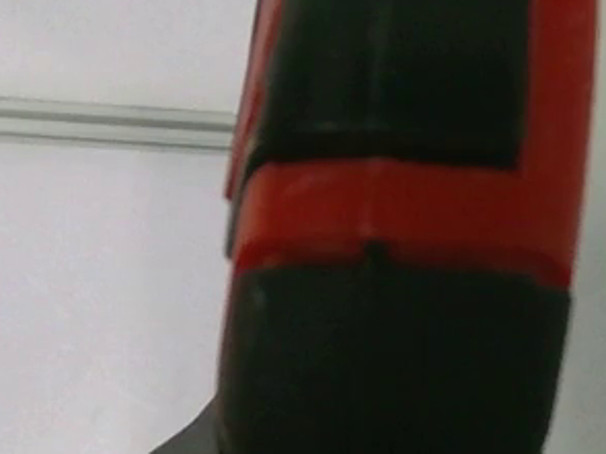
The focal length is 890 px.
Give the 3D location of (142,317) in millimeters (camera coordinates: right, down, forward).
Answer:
(-143, 82, 798)

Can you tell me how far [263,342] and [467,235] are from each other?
13 mm

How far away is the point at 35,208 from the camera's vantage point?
822 mm

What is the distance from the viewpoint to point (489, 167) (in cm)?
4.7

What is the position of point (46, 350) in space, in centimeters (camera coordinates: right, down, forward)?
(-22.3, 10.8, 77.6)

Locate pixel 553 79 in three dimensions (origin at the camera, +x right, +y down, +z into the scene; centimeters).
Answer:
(1.3, -0.8, 4.7)

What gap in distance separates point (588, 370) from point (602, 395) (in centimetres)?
1.5

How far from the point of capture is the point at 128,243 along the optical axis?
0.821 m

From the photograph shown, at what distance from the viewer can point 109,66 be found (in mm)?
766

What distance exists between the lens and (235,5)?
68.1 centimetres

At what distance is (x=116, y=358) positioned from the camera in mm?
781

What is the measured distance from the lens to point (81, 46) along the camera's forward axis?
73.9 cm

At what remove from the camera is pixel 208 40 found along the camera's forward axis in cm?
72.5

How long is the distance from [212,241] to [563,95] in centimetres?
79.2

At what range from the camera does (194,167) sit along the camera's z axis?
858 mm
